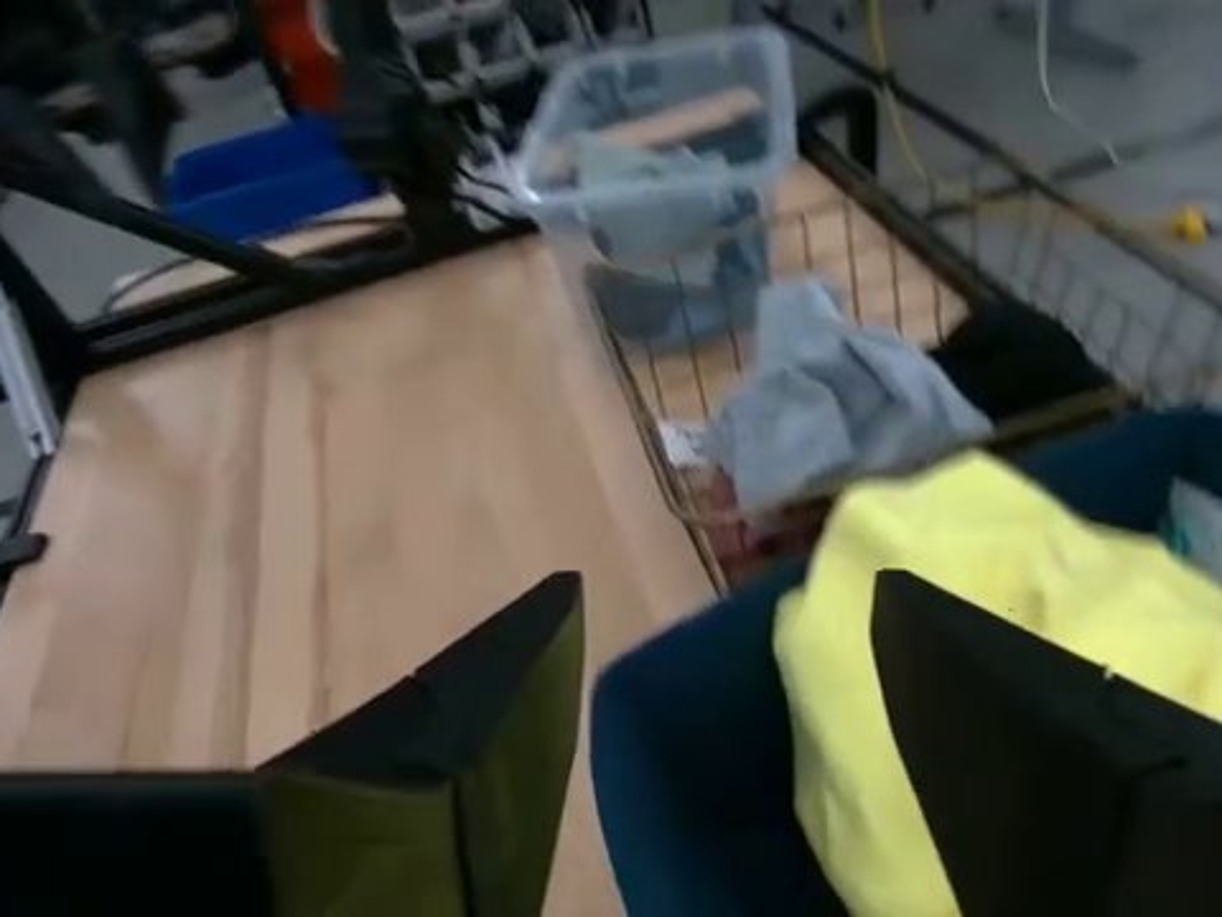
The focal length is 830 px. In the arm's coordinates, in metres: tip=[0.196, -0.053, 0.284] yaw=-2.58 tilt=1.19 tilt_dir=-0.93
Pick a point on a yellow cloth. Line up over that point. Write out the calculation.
Yellow cloth: at (1070, 582)
Spot straight below the gripper: below the image
Offset right in the image ≈ 0.095 m
Offset up in the image ≈ 0.094 m
Image right, in the arm's axes = (cos(yaw), sin(yaw)) = (cos(-2.58), sin(-2.58)) = (-0.846, -0.533)
Image up, in the arm's axes = (-sin(yaw), cos(yaw)) = (0.533, -0.846)
Move = offset right × image right + offset up × image up = 0.095 × (-0.846, -0.533) + 0.094 × (0.533, -0.846) = (-0.030, -0.130) m
Target = tip + move = (0.196, -0.053) + (-0.030, -0.130) = (0.166, -0.183) m
Length of the move = √((-0.030)² + (-0.130)²) = 0.133 m
Lined up before moving (within 0.02 m)? 0.133 ≥ 0.02, so no
